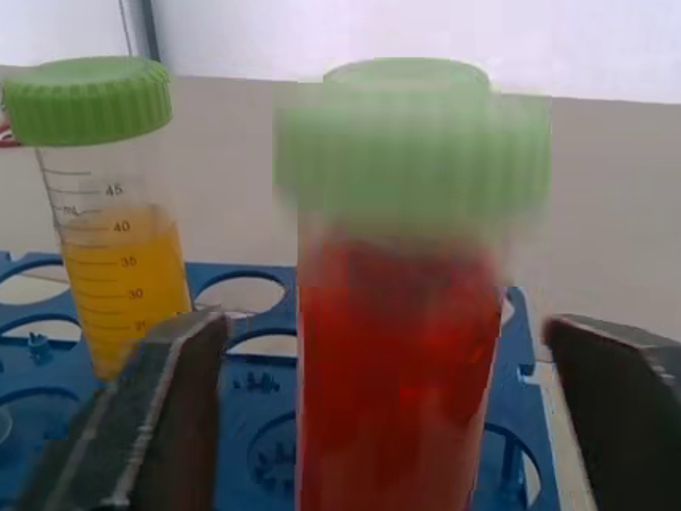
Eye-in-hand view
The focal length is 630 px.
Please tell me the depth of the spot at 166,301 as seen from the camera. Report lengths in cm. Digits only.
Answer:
15.6
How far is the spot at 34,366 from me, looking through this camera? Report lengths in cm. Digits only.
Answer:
17.1
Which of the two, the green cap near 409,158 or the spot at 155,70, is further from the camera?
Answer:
spot at 155,70
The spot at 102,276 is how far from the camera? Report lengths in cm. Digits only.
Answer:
14.8
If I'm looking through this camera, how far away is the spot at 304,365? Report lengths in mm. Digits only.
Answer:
89
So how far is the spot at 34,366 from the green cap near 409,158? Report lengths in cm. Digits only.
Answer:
14.4
